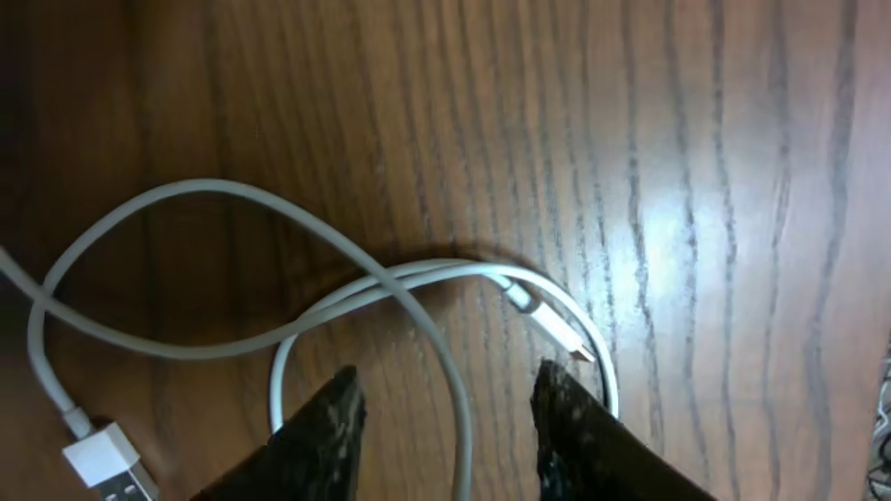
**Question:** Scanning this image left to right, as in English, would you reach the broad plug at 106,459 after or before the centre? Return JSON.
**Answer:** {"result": "before"}

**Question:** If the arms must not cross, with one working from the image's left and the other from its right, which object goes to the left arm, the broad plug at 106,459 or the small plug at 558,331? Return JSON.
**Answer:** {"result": "the broad plug"}

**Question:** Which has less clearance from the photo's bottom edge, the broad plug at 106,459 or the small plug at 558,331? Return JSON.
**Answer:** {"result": "the broad plug"}

